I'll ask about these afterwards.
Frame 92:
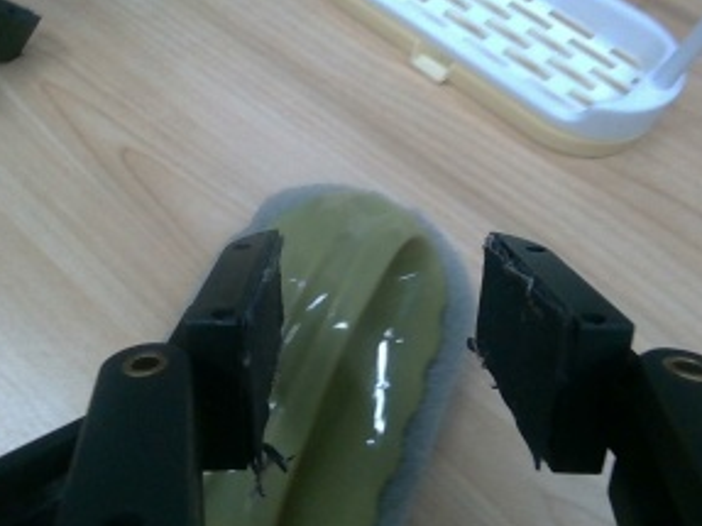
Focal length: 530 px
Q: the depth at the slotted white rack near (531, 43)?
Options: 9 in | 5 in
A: 9 in
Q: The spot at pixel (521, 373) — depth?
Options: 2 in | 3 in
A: 3 in
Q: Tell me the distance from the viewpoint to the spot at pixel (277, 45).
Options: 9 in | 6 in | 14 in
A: 9 in
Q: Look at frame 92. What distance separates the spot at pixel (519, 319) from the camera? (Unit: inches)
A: 4 in
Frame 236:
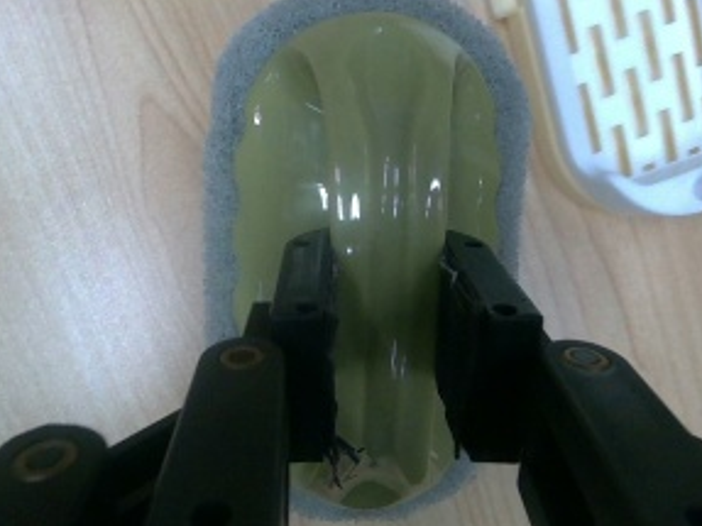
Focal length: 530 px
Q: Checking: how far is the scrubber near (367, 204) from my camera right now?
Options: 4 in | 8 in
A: 4 in
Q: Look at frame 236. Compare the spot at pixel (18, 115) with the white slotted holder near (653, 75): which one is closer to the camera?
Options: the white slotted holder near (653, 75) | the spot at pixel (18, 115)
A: the spot at pixel (18, 115)
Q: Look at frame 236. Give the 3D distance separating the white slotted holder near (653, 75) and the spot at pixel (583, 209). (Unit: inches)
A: 2 in
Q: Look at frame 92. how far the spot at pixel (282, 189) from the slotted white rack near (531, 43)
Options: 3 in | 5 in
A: 5 in
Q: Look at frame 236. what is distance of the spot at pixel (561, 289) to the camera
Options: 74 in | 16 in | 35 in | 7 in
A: 7 in
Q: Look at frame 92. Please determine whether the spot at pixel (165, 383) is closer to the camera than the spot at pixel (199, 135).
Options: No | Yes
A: Yes
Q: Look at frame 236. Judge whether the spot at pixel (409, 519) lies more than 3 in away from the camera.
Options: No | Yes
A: Yes
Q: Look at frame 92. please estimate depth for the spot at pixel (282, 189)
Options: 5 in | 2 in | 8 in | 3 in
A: 8 in
